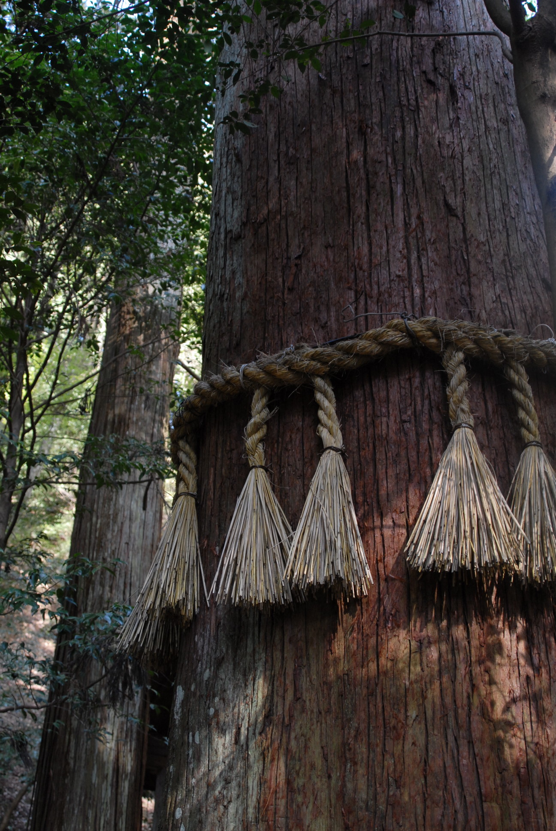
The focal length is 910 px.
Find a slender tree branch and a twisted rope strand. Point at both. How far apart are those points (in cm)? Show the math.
Slender tree branch: pixel (415, 34), depth ≈ 278.3 cm
Twisted rope strand: pixel (523, 401), depth ≈ 241.7 cm
Difference in the image plane ≈ 115.4 cm
Depth difference = 278.3 − 241.7 = 36.6 cm
Total distance = √(difference in the image plane² + depth difference²) = √(115.4² + 36.6²) = 121.1 cm
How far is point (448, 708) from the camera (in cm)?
207.7
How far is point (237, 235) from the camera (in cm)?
292.8
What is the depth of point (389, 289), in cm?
254.4
